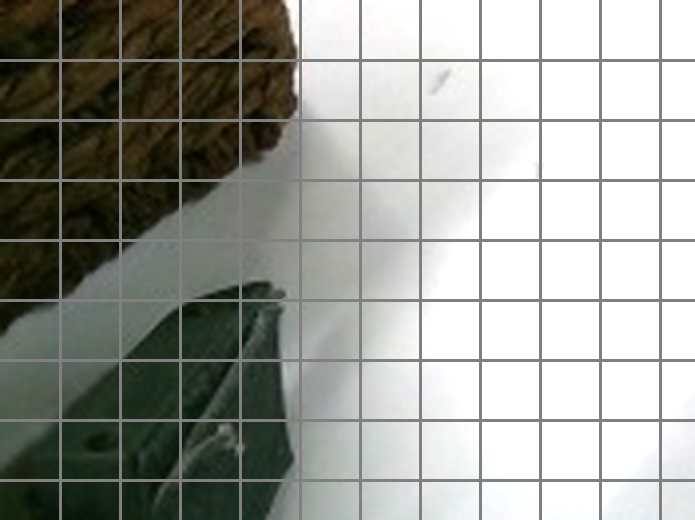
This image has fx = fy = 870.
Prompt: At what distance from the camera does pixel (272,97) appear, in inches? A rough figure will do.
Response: 5

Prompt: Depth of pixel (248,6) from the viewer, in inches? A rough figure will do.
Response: 4

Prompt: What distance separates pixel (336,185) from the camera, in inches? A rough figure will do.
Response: 5

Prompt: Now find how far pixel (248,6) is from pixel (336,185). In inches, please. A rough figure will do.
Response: 1

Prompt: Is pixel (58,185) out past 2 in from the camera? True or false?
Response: true

